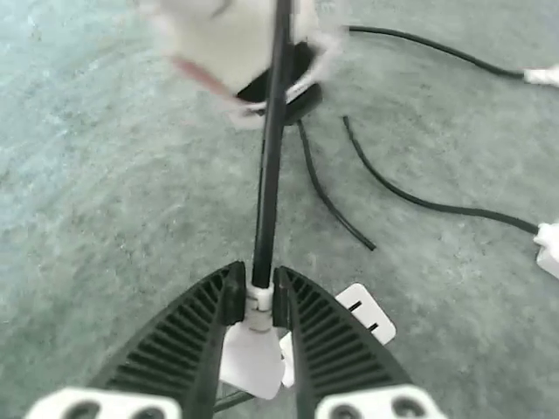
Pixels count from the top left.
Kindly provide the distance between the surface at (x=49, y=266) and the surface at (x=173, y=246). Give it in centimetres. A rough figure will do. 6
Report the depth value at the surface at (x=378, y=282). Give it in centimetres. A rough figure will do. 21
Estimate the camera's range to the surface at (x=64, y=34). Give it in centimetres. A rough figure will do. 27
